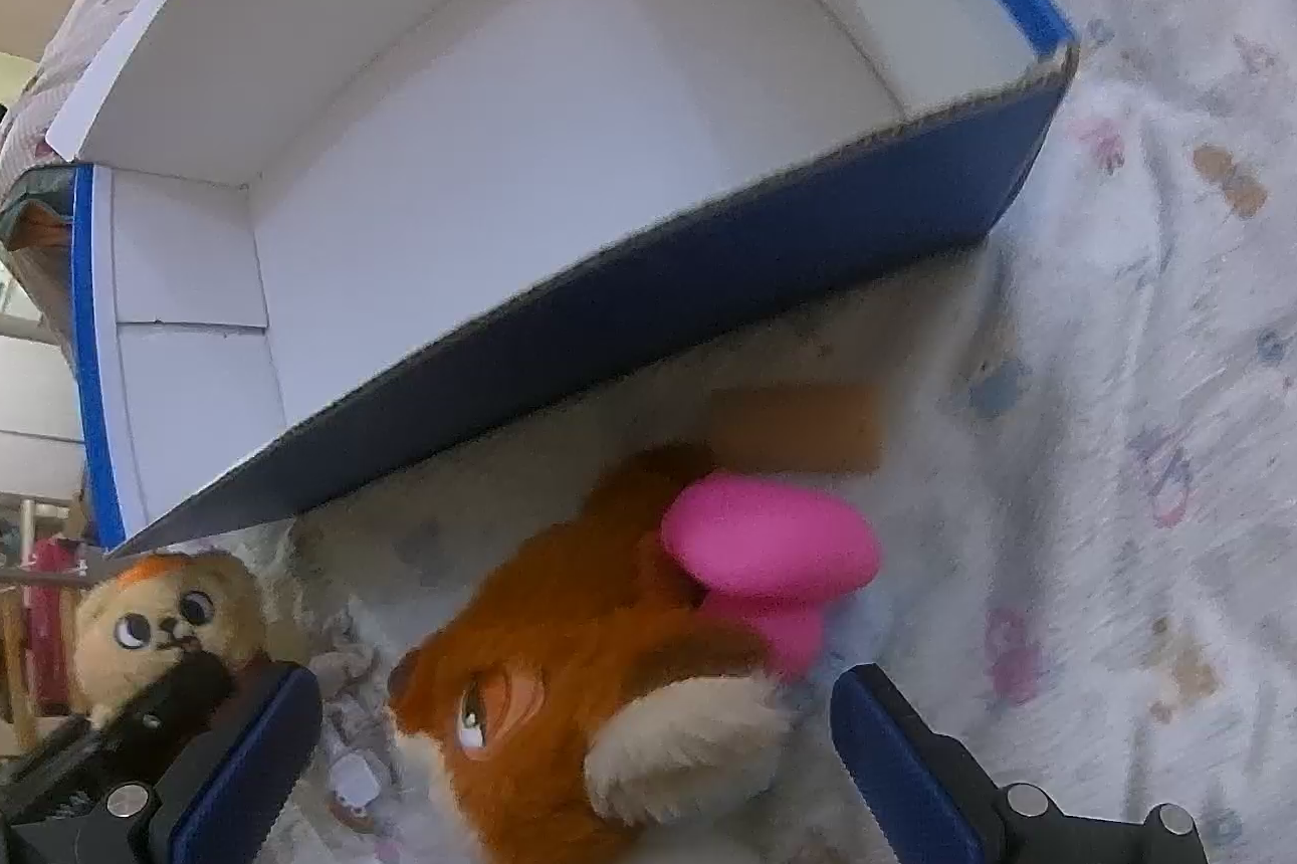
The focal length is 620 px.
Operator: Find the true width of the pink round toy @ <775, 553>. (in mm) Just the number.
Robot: 35
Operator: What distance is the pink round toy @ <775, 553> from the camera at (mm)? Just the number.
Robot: 105
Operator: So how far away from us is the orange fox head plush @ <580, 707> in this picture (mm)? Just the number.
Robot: 121
